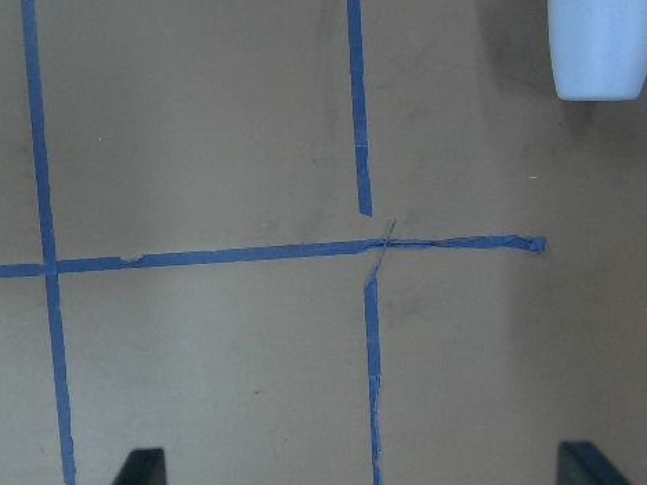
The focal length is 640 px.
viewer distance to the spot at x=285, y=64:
476 mm.
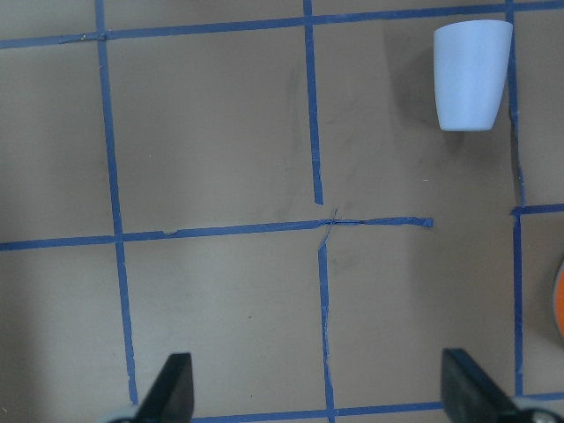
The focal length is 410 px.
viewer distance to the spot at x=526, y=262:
497 mm.
